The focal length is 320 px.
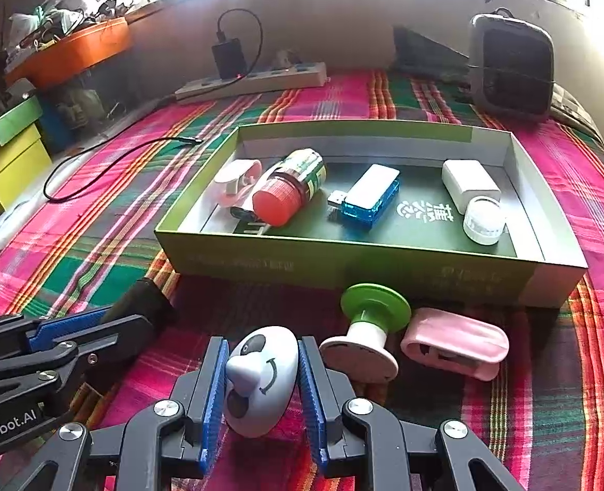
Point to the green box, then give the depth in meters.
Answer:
(364, 266), 0.149 meters

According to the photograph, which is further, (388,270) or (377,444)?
(388,270)

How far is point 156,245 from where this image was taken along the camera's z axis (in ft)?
0.707

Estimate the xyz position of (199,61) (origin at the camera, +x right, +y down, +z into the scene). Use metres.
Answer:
(-0.192, -0.374, 0.542)

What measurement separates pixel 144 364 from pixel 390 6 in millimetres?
588

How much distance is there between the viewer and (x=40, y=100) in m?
0.406

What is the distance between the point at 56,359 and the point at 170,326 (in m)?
0.077

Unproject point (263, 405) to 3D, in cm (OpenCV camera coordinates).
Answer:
(-1.2, 5.5, 9.9)

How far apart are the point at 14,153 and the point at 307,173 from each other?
50.0cm

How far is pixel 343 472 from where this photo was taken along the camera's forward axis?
0.210 feet

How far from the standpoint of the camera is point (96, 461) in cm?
5.2

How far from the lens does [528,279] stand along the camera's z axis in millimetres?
130

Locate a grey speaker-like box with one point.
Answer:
[511,66]

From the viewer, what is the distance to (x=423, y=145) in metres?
0.241

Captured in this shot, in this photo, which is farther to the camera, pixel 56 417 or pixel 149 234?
pixel 149 234

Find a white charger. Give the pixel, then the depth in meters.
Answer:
[468, 185], 0.188 meters

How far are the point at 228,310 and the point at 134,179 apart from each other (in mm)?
225

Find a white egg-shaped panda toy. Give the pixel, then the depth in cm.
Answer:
(260, 385), 10.1 cm

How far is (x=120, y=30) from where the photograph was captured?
0.457 meters

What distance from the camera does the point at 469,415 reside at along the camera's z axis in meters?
0.112

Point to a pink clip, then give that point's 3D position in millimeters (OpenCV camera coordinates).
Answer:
[455,343], at (64, 38, 116)

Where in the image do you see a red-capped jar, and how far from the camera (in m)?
(287, 188), 0.194 m
